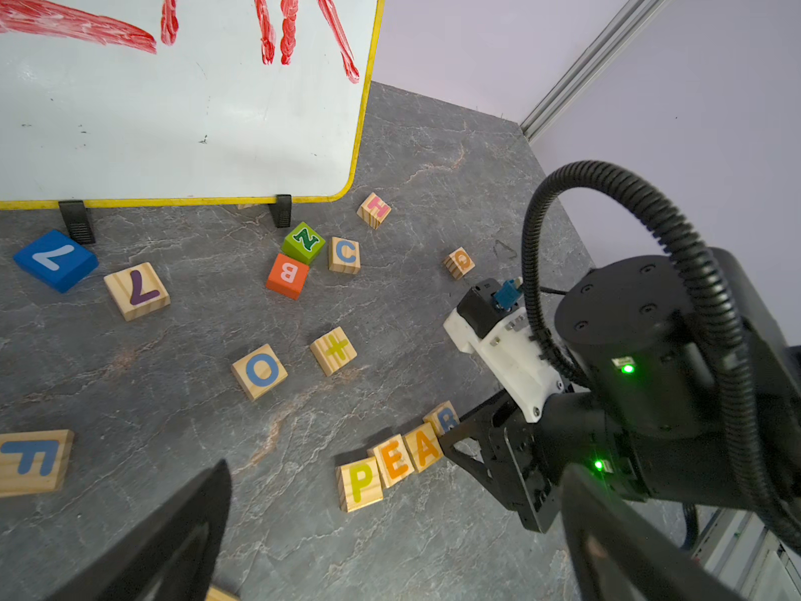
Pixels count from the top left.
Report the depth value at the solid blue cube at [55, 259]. 0.230 meters
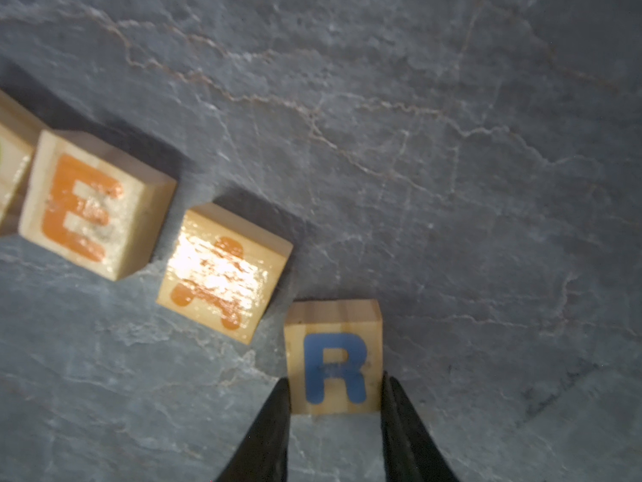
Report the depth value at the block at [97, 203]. 0.078 meters
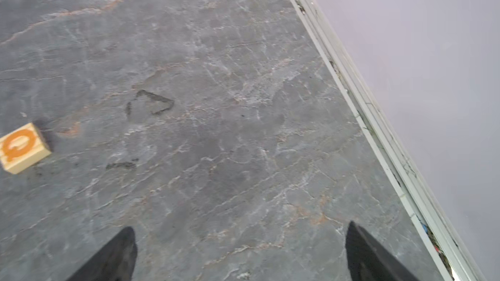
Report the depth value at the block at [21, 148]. 0.209 meters
